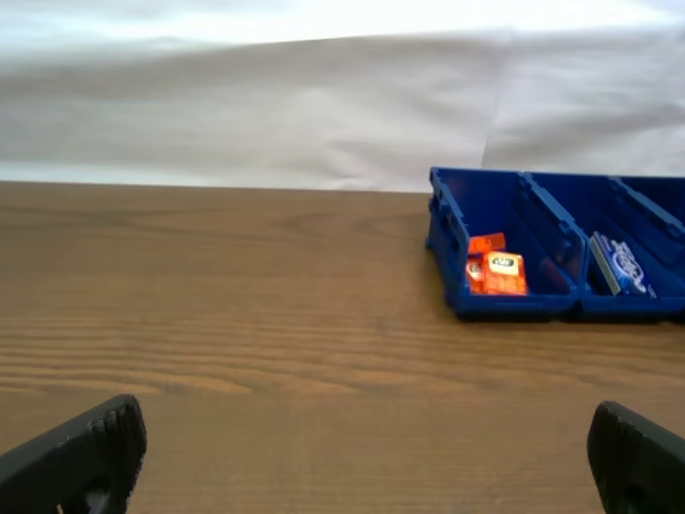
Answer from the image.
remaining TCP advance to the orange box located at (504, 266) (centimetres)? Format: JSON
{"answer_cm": 30}
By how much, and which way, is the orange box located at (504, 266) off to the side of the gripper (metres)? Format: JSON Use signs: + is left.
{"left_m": -0.11}
